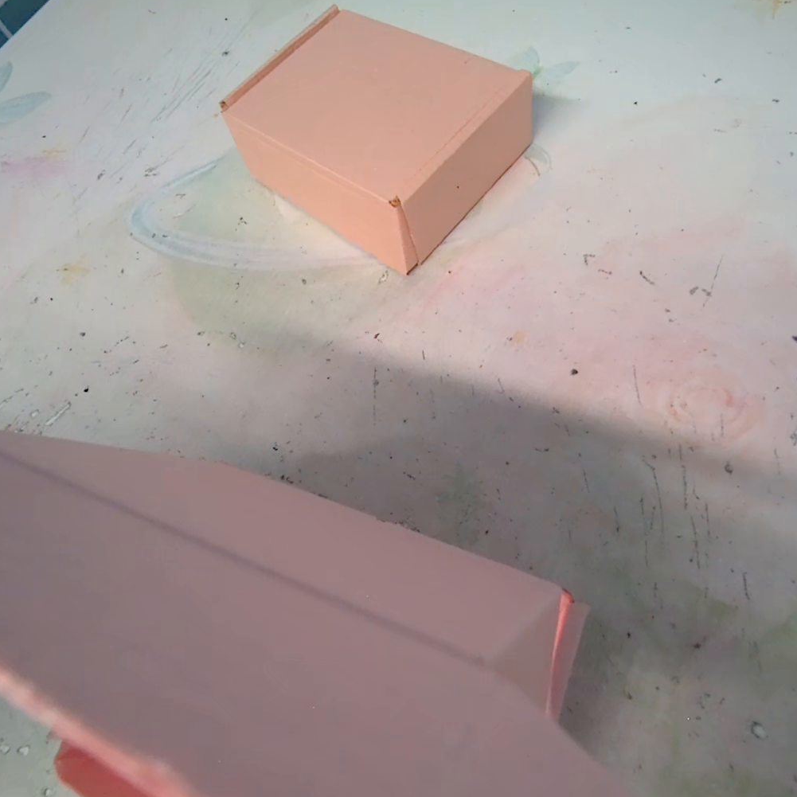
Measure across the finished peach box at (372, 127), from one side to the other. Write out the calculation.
Actual size: about 11.5 cm
Edges: (314, 217), (430, 39)
Size in pixels = sqrt((430 - 314)^2 + (217 - 39)^2) = 212 px
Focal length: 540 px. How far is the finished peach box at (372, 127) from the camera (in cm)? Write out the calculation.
Distance = focal length * actual size / size in pixels = 540 * 11.5 / 212 = 29.3 cm
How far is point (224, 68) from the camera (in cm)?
42.2
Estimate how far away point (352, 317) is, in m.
0.290
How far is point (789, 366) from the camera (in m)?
0.232
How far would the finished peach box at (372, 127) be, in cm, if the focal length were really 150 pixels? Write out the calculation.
Distance = focal length * actual size / size in pixels = 150 * 11.5 / 212 = 8.1 cm
